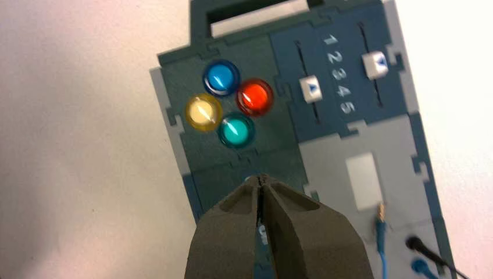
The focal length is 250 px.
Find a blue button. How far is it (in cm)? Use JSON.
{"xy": [220, 75], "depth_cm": 20.8}
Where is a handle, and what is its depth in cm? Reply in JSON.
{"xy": [223, 11], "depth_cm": 22.0}
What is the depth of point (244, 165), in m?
0.222
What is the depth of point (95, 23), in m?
0.302
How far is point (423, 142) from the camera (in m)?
0.215
